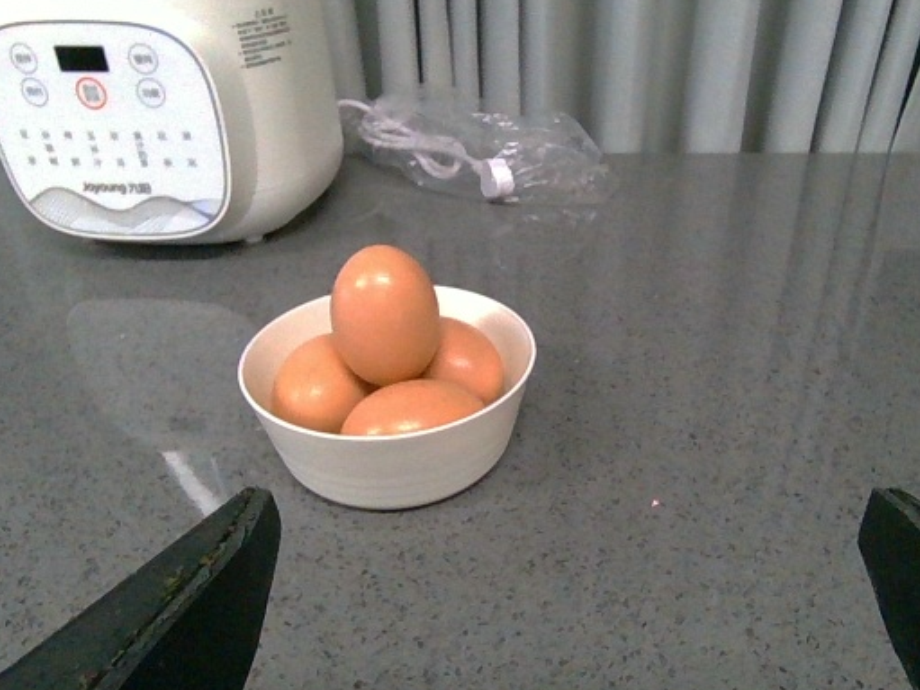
**Question:** Suppose the white machine seen at (146, 78) gets nudged to the left in the picture; would it end up more centred?
**Answer:** No.

**Question:** To push the white machine seen at (146, 78) off the farther of the photo's left and right edges, which side of it do I poke, right or left?
**Answer:** Left.

